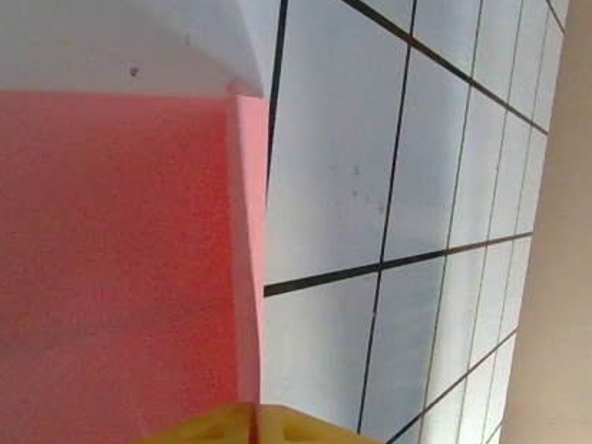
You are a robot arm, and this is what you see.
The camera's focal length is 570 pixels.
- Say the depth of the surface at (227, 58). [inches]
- 5.8 in
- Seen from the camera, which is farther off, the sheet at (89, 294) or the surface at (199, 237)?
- the surface at (199, 237)
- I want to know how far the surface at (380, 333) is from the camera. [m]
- 0.273 m
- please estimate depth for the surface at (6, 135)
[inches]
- 3.8 in
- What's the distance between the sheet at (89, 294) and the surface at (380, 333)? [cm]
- 18.0 cm
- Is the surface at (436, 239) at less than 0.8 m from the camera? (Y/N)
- Y
